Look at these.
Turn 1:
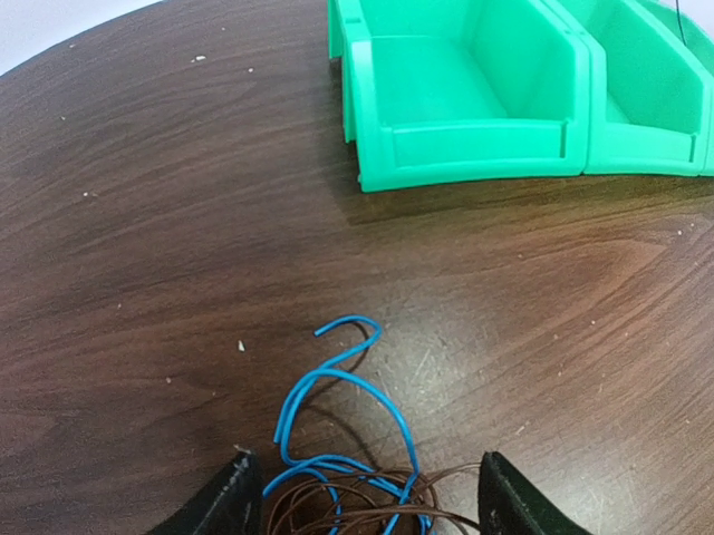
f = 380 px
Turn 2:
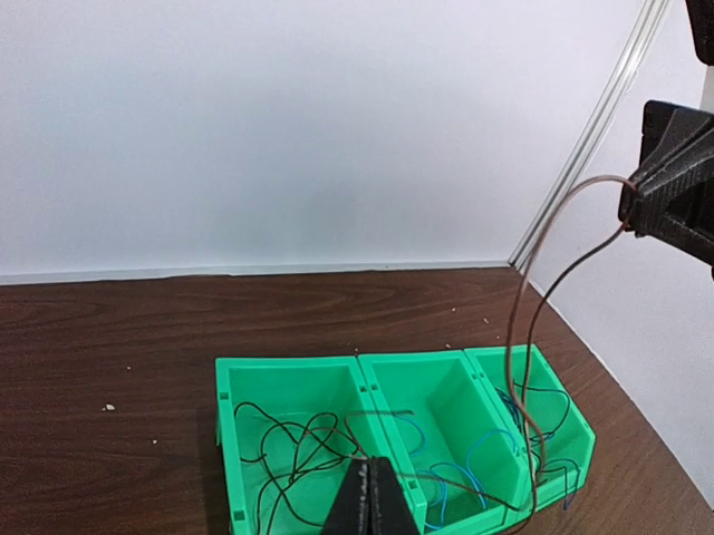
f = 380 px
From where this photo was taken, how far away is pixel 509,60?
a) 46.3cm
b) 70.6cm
a
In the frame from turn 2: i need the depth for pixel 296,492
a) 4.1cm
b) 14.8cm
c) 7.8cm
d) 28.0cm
d
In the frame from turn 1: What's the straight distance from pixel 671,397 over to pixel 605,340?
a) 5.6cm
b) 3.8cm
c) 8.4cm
a
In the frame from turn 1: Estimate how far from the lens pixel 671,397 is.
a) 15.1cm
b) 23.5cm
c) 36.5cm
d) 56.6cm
a
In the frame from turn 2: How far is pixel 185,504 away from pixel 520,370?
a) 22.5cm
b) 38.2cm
b
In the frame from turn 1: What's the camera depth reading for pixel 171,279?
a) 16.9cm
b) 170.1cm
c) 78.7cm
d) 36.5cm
a
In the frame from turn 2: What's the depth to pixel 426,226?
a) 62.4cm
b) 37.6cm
a
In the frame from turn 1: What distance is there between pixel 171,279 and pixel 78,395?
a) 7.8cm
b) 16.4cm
a
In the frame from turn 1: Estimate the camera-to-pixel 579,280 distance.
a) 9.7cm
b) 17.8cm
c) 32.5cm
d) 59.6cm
b
